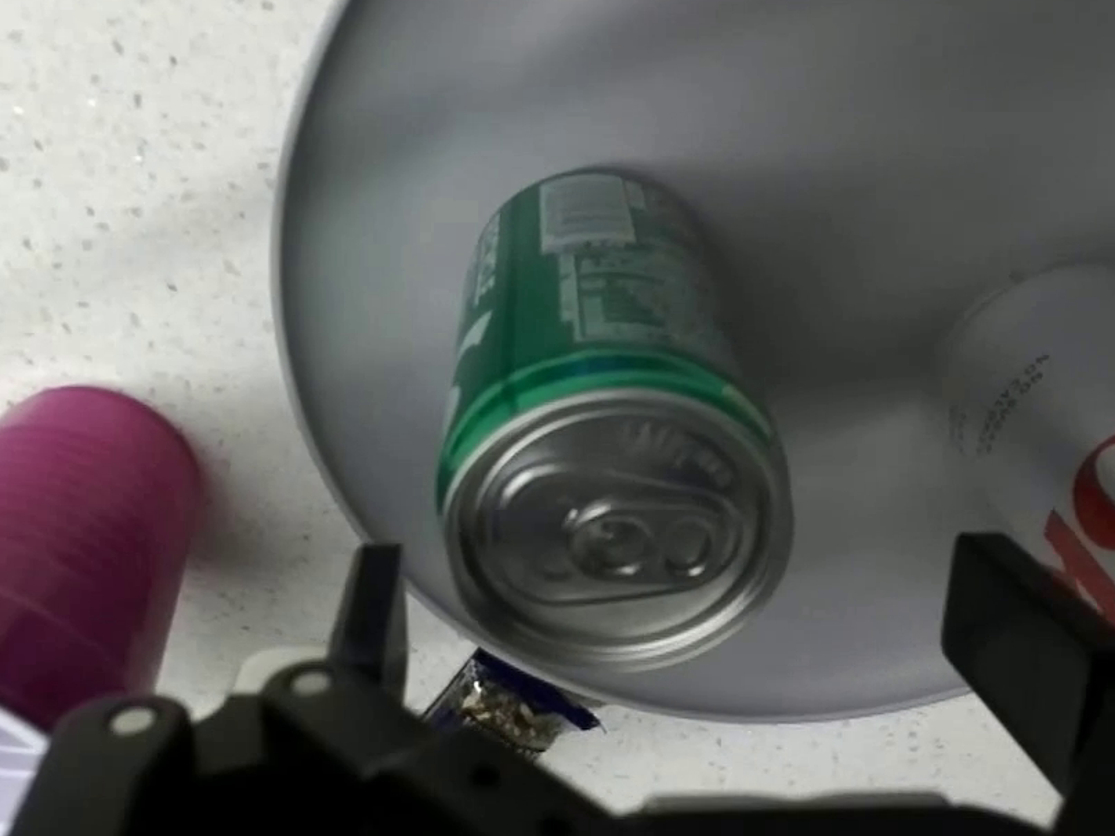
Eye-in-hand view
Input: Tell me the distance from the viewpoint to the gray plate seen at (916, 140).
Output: 8.8 inches
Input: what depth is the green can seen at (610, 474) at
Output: 5.8 inches
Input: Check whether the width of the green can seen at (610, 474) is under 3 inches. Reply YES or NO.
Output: YES
